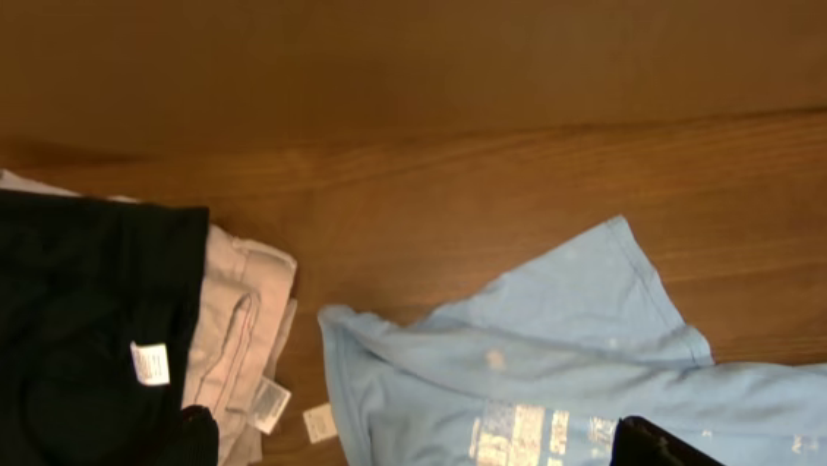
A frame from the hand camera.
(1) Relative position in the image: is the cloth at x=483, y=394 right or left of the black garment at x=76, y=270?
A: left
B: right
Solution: B
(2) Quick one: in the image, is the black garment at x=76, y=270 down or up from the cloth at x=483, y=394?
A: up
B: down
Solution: A
